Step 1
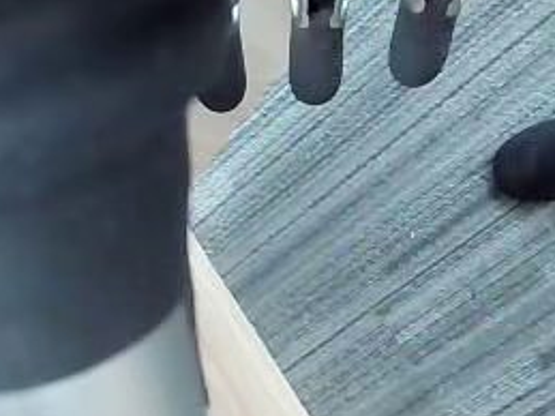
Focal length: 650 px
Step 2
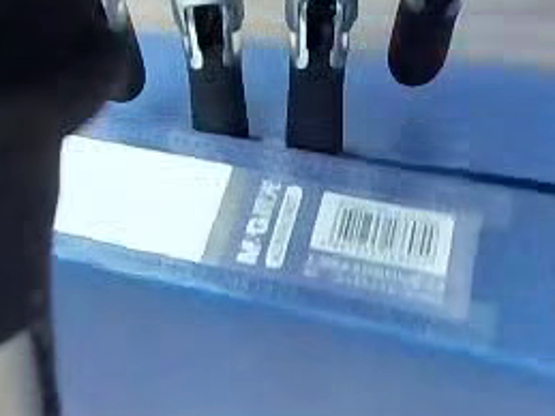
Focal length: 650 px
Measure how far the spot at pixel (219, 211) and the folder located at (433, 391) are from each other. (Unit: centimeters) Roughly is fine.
7 cm.
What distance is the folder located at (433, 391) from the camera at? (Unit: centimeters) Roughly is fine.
15 cm.
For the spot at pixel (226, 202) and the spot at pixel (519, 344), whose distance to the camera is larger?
The spot at pixel (226, 202).
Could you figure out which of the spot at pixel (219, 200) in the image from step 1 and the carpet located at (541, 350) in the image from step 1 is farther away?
The spot at pixel (219, 200) in the image from step 1.
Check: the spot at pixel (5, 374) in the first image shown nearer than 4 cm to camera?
No.
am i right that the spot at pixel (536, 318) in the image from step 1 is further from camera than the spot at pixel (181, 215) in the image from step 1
Yes.
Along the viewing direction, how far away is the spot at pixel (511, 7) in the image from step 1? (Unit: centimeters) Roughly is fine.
60 cm.
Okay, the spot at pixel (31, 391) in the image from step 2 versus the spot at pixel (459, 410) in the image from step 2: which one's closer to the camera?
The spot at pixel (31, 391) in the image from step 2.
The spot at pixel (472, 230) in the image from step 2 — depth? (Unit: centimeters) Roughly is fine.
14 cm.
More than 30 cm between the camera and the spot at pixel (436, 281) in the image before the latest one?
Yes.
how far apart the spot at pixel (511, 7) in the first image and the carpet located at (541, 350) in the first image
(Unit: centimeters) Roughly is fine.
30 cm.
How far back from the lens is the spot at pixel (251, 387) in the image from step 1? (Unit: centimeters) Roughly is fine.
61 cm.
